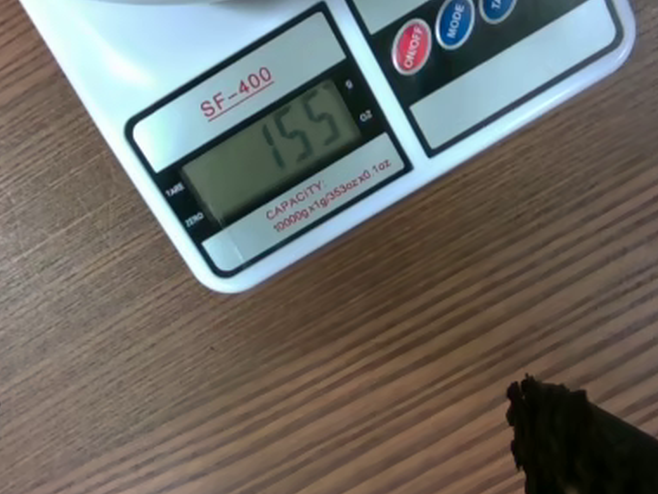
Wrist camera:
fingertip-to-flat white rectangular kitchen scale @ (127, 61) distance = 4.1 in
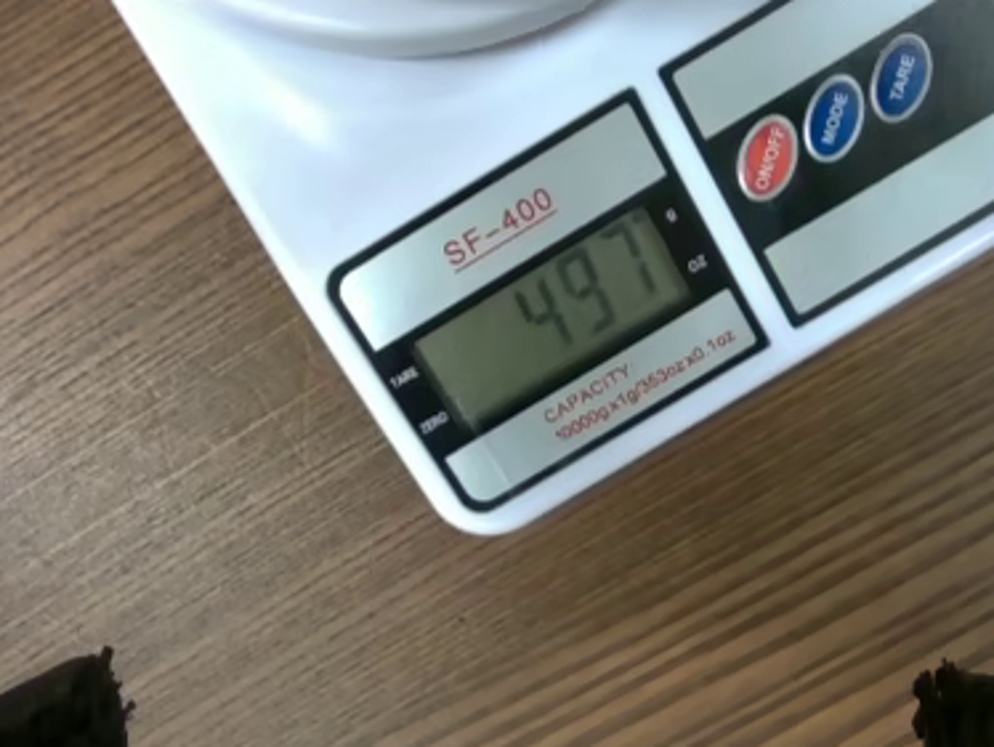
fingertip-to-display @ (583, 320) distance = 3.4 in
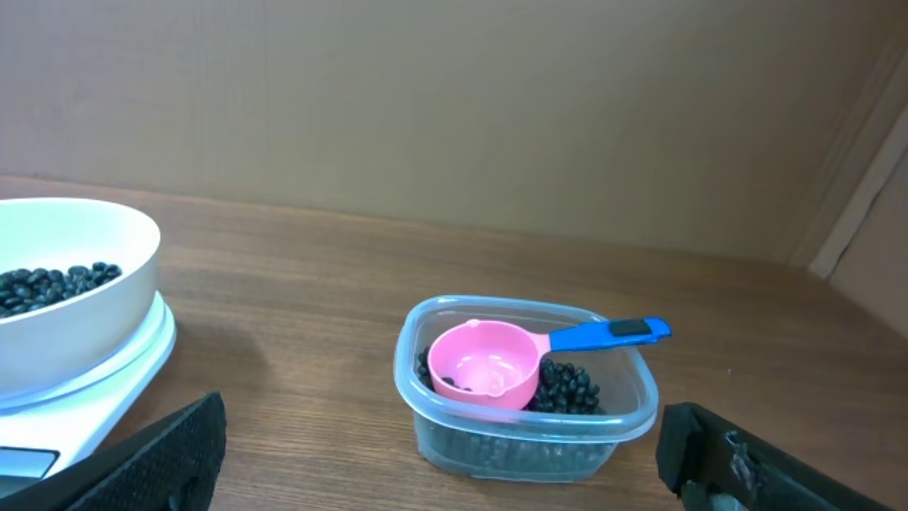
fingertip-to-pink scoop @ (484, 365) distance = 8.9 in
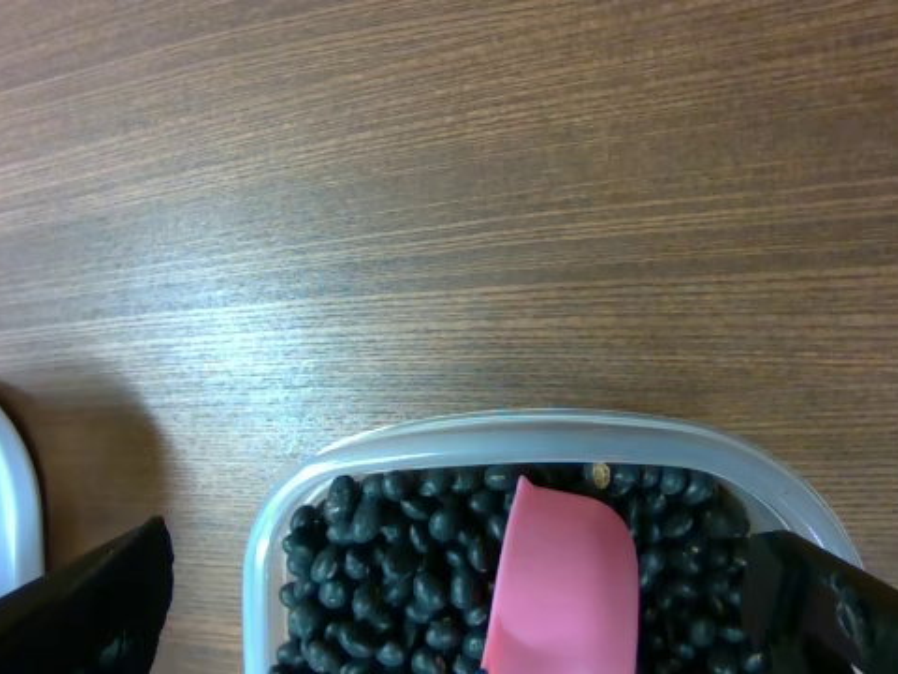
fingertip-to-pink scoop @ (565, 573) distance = 2.3 in
